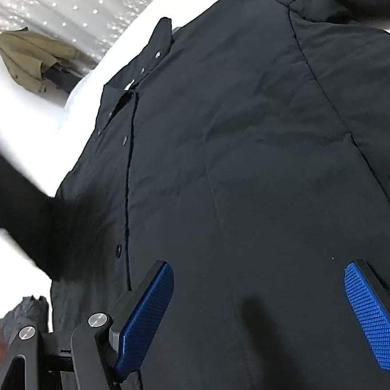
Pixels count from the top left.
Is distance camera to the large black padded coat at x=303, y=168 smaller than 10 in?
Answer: yes
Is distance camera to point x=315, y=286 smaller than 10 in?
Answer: yes
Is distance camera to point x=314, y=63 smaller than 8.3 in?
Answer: yes
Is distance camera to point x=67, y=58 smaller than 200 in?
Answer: yes
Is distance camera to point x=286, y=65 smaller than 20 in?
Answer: yes
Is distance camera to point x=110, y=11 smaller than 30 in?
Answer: no
